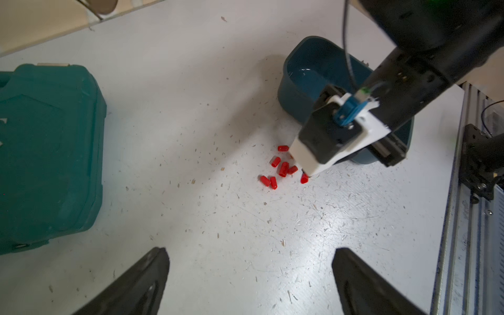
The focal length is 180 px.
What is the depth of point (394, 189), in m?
0.329
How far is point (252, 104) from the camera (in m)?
0.327
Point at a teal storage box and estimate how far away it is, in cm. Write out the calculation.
Location: (53, 106)
Opposite edges: (53, 66), (53, 238)
Size in pixels = 238 - 66 = 172 px
Real size ≈ 18.4 cm
Depth = focal length * real size / size in pixels = 180 * 18.4 / 172 = 19.3 cm
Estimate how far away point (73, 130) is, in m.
0.189
